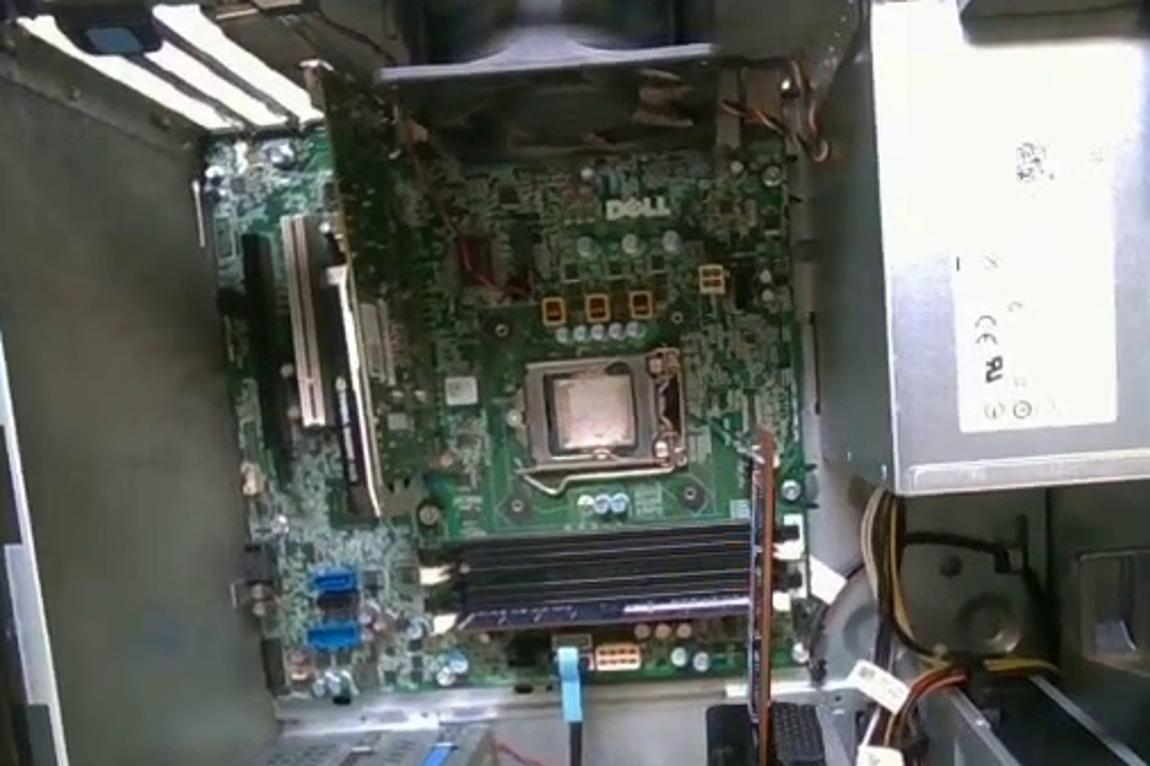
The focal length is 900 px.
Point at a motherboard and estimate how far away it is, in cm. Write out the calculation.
Pixel: (510, 373)
Opposite edges: (233, 397), (799, 359)
Span in the image = √((799 - 233)² + (397 - 359)²) = 567 px
True span ≈ 24.5 cm
Distance from the camera = focal length · true span / span in the image = 900 · 24.5 / 567 = 38.9 cm
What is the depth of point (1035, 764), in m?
0.282
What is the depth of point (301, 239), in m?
0.367
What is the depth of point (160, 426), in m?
0.340
